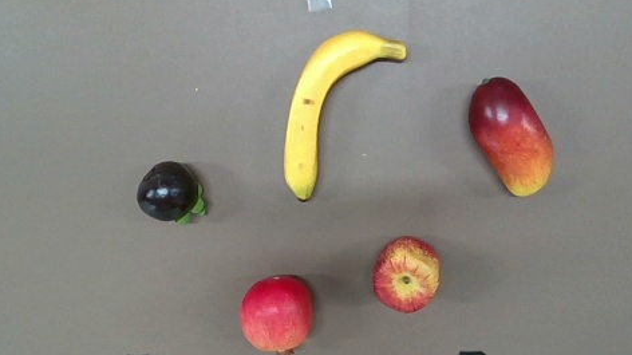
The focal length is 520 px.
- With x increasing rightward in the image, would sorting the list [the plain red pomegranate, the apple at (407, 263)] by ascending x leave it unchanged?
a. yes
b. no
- a.
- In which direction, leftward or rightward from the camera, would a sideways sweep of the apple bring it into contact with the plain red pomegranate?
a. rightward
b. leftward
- b.
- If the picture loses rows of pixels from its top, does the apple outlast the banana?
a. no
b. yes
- b.
